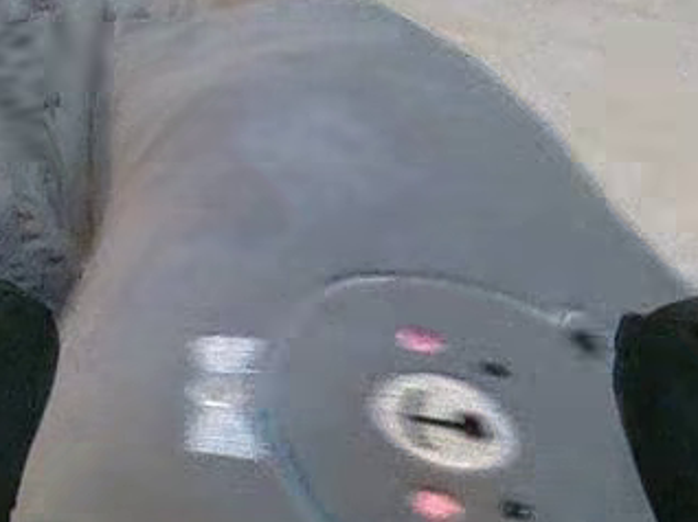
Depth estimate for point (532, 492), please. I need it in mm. 165 millimeters.
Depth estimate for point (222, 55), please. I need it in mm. 319 millimeters.
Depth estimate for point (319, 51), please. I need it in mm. 305 millimeters.
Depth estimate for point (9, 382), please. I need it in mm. 87 millimeters.
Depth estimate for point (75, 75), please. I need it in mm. 341 millimeters.
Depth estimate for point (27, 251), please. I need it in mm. 214 millimeters.
